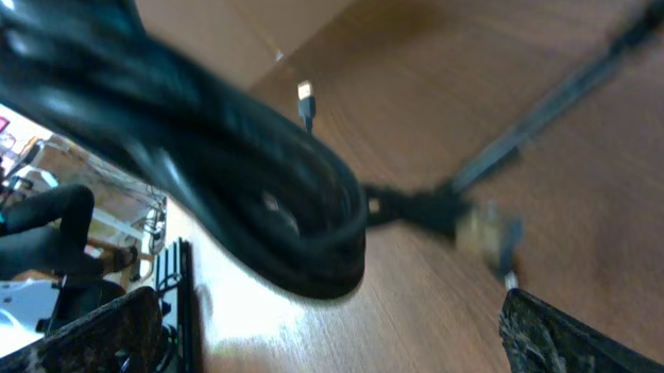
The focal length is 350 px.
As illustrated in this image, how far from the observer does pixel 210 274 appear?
1.721 ft

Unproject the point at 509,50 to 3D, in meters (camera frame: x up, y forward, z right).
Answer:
(0.180, 0.456, 0.235)

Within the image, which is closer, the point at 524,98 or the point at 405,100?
the point at 524,98

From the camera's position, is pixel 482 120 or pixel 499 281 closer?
pixel 499 281

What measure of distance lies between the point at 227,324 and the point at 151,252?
213.0cm

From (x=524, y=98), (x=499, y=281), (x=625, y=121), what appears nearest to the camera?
(x=499, y=281)

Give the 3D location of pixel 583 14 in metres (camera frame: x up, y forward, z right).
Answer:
(0.212, 0.422, 0.310)

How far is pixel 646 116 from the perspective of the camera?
0.316m

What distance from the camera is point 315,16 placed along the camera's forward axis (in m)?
0.800

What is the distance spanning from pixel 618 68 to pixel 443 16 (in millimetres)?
299

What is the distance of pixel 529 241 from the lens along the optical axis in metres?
0.309

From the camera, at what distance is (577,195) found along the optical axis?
1.016 ft

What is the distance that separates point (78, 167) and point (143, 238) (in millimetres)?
621

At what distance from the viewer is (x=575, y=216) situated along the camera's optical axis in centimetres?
30.1

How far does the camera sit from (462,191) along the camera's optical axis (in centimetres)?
37.4

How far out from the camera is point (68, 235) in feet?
4.704

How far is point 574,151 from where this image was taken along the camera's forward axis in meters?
0.333

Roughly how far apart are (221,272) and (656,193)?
0.503 m

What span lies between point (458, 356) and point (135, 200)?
265.1cm

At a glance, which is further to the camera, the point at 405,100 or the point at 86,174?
the point at 86,174

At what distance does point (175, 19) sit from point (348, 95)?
413 millimetres

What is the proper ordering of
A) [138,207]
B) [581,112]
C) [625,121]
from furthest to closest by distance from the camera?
1. [138,207]
2. [581,112]
3. [625,121]

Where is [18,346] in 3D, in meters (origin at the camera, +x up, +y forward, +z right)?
(-0.147, 0.312, -0.287)
